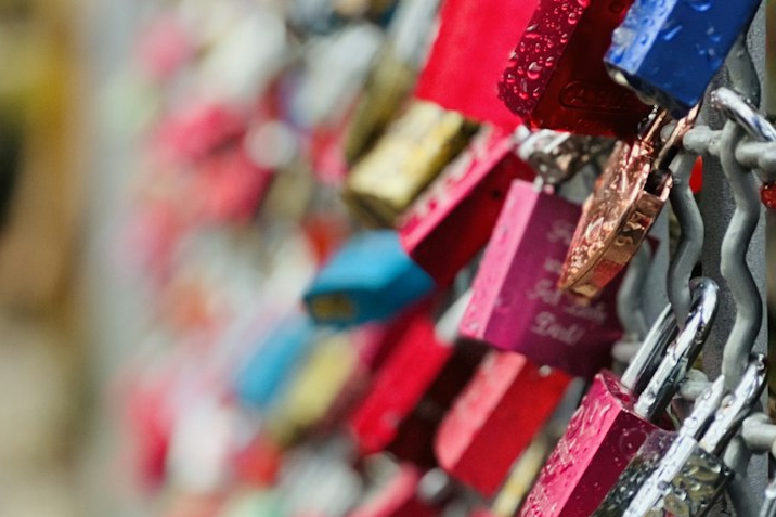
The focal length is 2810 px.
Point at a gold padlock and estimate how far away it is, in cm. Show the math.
Position in the image: (405, 162)
Endpoints: (354, 212), (455, 112)
Apparent size = sqrt((455 - 354)^2 + (212 - 112)^2) = 142 px
True size ≈ 3.3 cm
Distance from the camera = focal length * true size / apparent size = 2810 * 3.3 / 142 = 65.3 cm
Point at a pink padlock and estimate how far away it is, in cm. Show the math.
Position in the image: (533, 289)
Endpoints: (509, 188), (570, 374)
Apparent size = sqrt((570 - 509)^2 + (374 - 188)^2) = 196 px
True size ≈ 3.9 cm
Distance from the camera = focal length * true size / apparent size = 2810 * 3.9 / 196 = 55.9 cm
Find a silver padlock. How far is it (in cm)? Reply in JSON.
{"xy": [676, 476], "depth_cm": 48.7}
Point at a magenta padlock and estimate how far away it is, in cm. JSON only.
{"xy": [609, 438], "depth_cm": 50.3}
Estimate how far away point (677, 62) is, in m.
0.47
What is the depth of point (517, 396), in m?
0.60
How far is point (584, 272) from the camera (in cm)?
51.4
